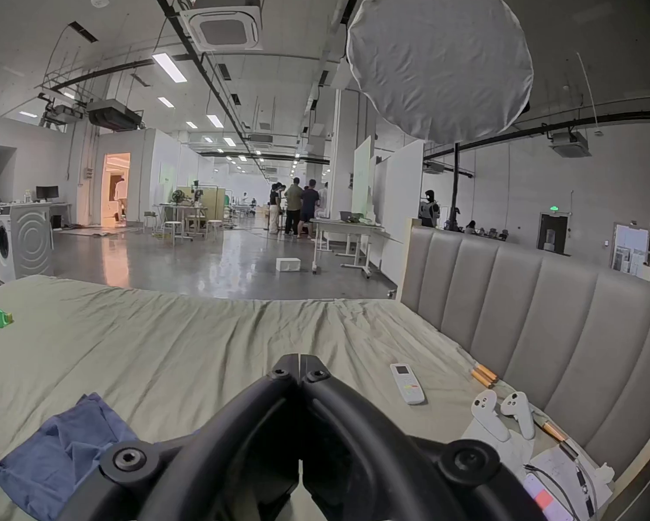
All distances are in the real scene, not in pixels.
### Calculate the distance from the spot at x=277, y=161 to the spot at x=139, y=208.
4453 millimetres

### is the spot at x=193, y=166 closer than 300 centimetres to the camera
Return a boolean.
False

